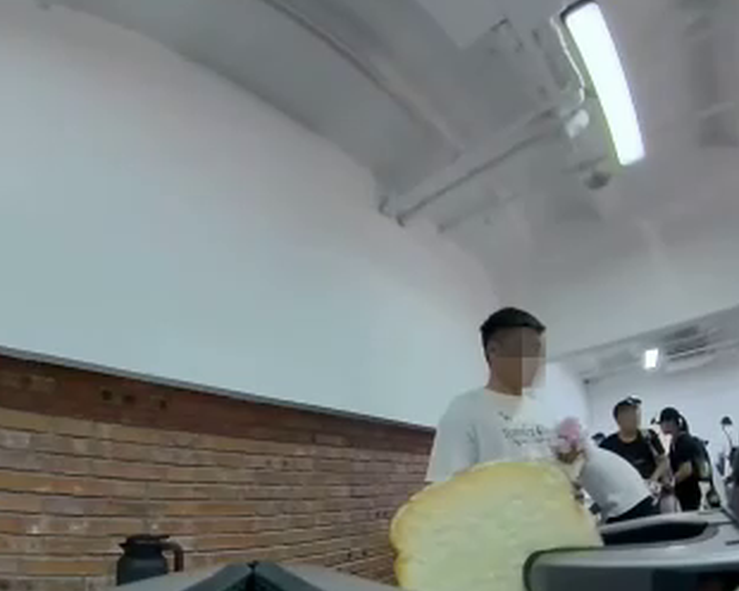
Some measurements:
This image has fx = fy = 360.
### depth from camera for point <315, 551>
around 120.8cm

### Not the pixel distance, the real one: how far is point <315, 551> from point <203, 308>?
around 107.0cm

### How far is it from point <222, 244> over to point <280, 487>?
around 95.3cm

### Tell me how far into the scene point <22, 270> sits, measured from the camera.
around 67.6cm

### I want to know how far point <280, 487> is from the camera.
around 119.9cm

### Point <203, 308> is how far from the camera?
around 109.5cm

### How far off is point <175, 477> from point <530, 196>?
around 337.3cm

